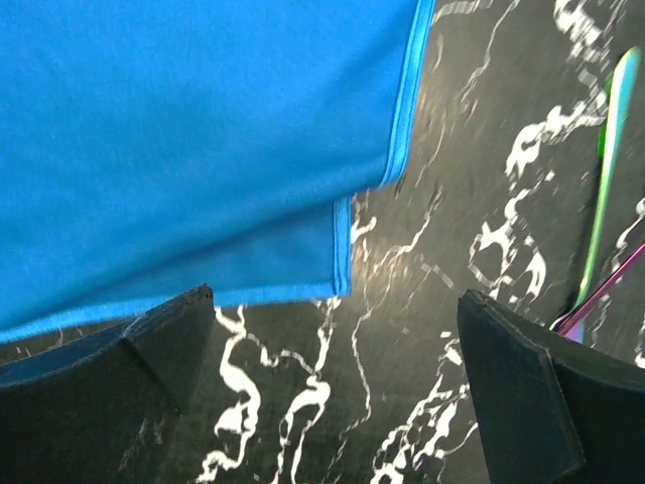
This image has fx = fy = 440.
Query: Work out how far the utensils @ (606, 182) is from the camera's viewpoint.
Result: Maybe 0.239 meters.
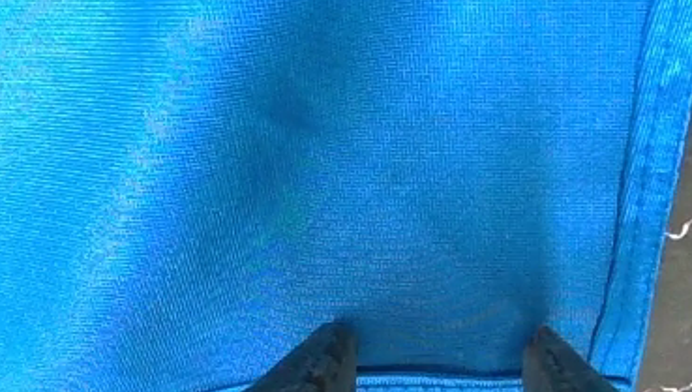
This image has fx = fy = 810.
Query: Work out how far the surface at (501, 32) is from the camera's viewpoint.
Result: Maybe 0.120 meters.
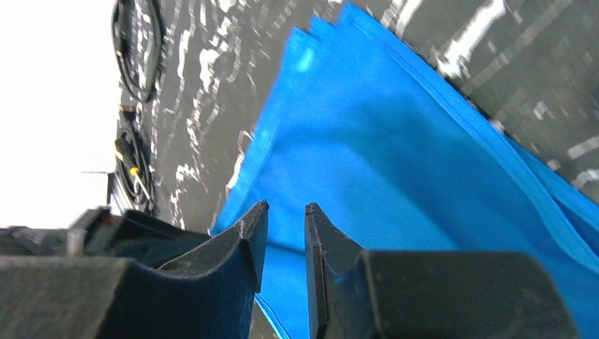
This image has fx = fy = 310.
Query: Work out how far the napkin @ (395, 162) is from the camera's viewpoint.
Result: Maybe 0.168 meters.
